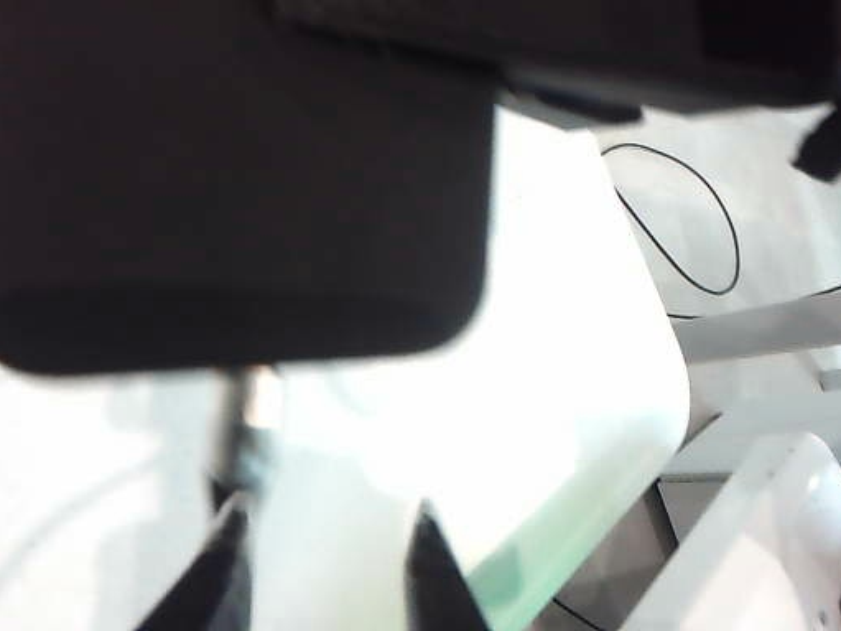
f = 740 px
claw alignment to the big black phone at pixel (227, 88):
0.017 metres left; 0.046 metres up
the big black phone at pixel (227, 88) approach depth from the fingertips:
0.040 metres
